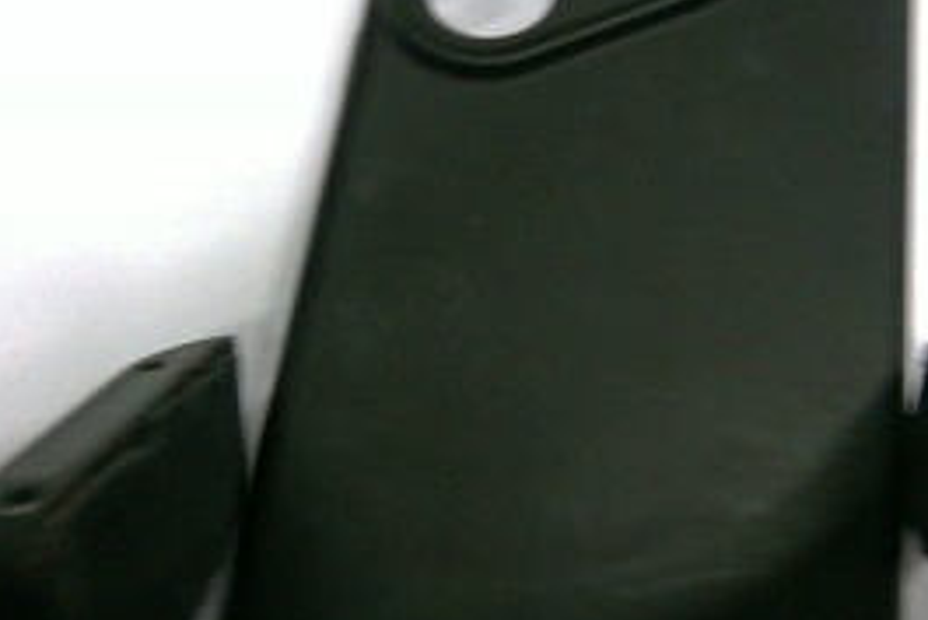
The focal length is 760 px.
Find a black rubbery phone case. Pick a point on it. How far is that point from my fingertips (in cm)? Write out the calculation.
Where the fingertips would meet: at (569, 405), depth: about 11.4 cm
Black rubbery phone case: at (562, 583), depth: about 8.4 cm
Ahead = object depth - fingertip depth = 8.4 - 11.4 = -3.0 cm
Right of the fingertips: about -0.3 cm
Down from the fingertips: about 1.8 cm
Total distance = sqrt(ahead^2 + right^2 + down^2) = sqrt((-3.0)^2 + (-0.3)^2 + 1.8^2) = 3.5 cm
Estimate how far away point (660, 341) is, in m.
0.088
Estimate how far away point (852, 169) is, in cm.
9.3
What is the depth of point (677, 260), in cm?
9.0
